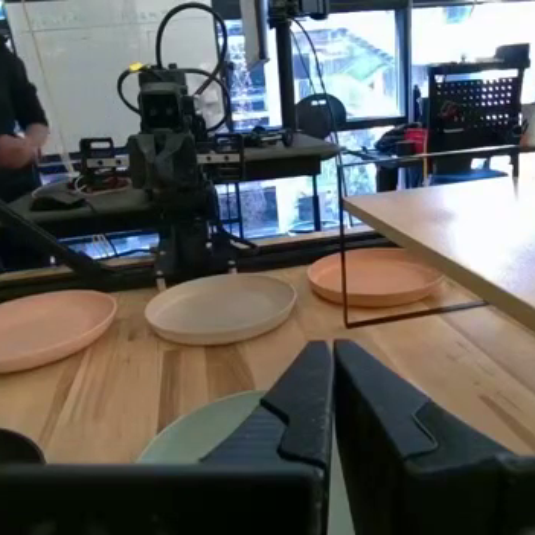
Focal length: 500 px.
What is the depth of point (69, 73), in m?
2.556
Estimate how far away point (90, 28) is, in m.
2.521
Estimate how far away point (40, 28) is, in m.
2.471
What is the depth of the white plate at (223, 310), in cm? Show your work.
Actual size ≈ 18.4 cm
Edges: (148, 322), (295, 297)
Size in the image = sqrt((295 - 148)^2 + (322 - 297)^2) = 149 px
Distance = focal length * actual size / size in the image = 500 * 18.4 / 149 = 61.7 cm
